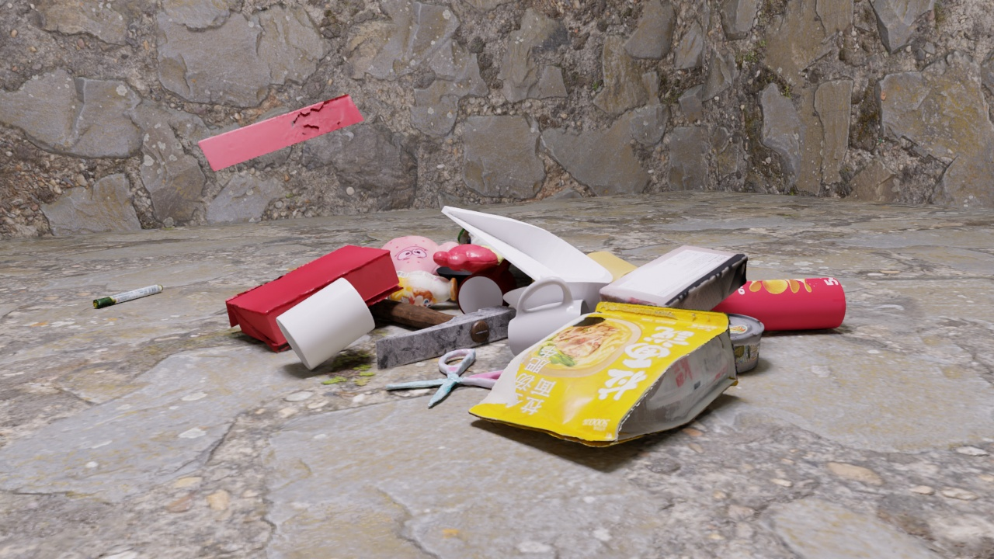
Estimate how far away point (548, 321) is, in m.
0.791
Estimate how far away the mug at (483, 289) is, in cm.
106.2
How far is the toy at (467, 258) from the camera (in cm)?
114.1
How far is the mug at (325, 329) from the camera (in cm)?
86.8
